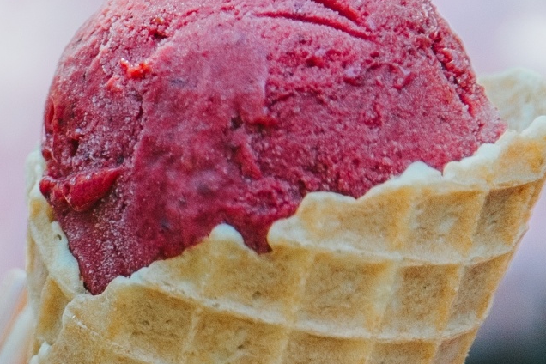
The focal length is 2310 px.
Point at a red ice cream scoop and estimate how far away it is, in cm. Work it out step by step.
Location: (246, 97)
Opposite edges: (48, 166), (450, 32)
Apparent span = sqrt((450 - 48)^2 + (166 - 32)^2) = 424 px
Physical span: about 5.0 cm
Depth = focal length * physical span / apparent span = 2310 * 5.0 / 424 = 27.2 cm
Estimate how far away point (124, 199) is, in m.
0.27
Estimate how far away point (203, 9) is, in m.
0.28
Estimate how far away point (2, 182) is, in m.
0.38
